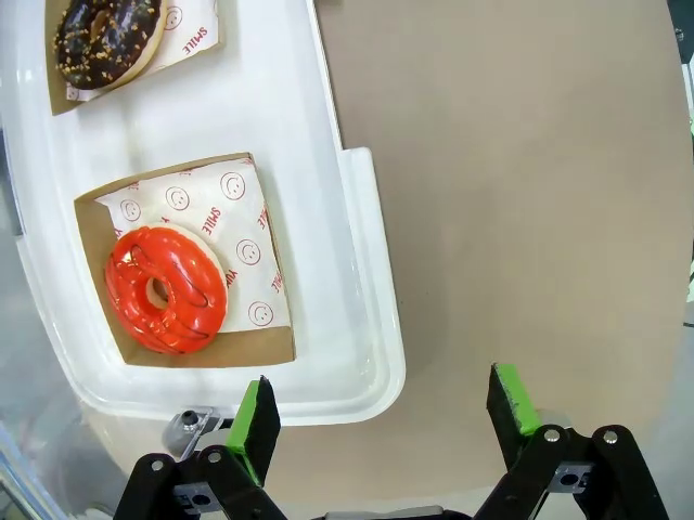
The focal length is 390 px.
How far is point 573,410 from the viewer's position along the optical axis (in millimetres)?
279

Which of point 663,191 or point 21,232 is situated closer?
point 663,191

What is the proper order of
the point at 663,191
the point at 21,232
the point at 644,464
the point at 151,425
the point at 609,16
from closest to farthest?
the point at 644,464
the point at 609,16
the point at 663,191
the point at 21,232
the point at 151,425

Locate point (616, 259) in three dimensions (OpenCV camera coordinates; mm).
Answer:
(194, -4, 236)

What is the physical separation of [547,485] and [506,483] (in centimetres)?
1.0

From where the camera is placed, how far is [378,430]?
0.984ft

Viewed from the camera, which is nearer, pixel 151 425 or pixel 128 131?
pixel 128 131

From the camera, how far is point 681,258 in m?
0.229

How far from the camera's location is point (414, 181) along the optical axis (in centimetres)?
23.6

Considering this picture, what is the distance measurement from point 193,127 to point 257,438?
0.636 feet

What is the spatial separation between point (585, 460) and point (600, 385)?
0.237m

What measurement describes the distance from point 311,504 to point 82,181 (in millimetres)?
356

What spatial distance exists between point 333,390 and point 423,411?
0.077m

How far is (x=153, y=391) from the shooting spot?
29.5 centimetres

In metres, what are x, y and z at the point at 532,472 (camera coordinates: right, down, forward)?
(0.047, 0.052, 0.081)

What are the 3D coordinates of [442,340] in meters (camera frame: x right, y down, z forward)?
(0.068, 0.053, 0.268)

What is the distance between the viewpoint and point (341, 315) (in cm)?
25.6

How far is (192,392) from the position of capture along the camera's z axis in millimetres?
286

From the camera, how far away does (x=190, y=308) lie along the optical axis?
233 mm

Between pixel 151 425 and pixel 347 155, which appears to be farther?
pixel 151 425

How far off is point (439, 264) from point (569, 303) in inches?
4.08

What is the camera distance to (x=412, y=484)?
31.9 centimetres

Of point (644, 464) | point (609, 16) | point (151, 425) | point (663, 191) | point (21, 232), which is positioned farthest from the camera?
point (151, 425)
